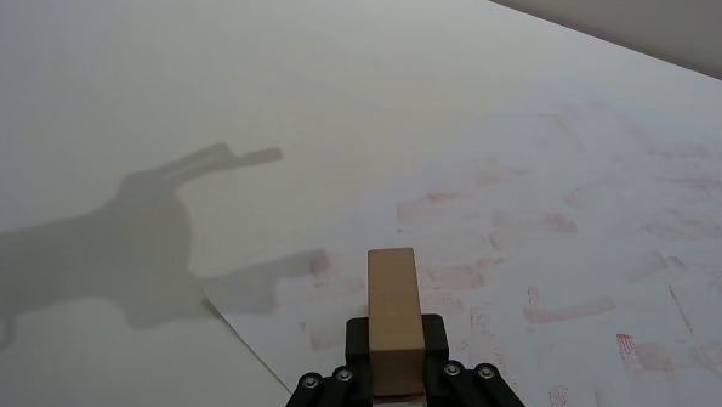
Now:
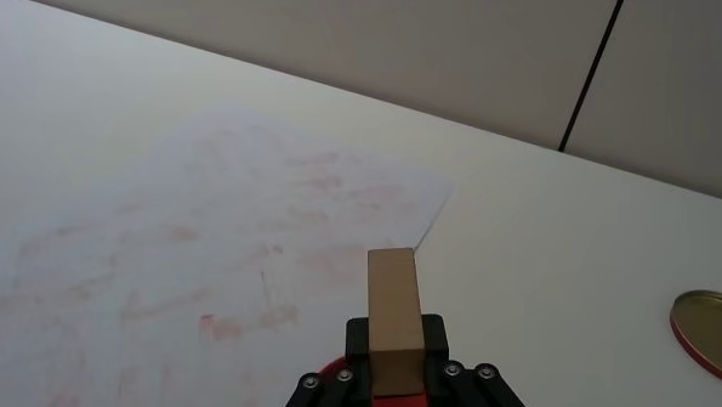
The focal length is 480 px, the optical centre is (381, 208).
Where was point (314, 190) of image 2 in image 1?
[695, 190]
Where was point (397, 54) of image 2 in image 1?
out of view
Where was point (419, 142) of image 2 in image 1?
out of view
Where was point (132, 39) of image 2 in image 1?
out of view
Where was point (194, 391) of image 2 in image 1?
out of view
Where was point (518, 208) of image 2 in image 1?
out of view
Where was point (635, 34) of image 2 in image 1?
out of view
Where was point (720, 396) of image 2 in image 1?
out of view
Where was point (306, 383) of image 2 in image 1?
on the gripper
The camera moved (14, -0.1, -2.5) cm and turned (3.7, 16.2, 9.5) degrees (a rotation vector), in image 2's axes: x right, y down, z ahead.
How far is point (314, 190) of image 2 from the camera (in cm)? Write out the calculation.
Same point in image 1: (695, 190)
Lens distortion: small
Corrected for the turn = (695, 190) rotated by (-3.7, -16.2, -9.5) degrees = (524, 187)
Shift in x = 524 − 314 = 210 px
Pixels from centre = 524 − 381 = 143 px
Depth = (focal length × move right − pixels from centre × move ahead) / shift = (480 × 14 − 143 × (-2.5)) / 210 = (6720 − (-357.5)) / 210 = 7077.5 / 210 = 33.7 cm
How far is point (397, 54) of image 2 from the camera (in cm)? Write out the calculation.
Same point in image 1: out of view, so can't triangulate
Depth ≈ 42.1 cm
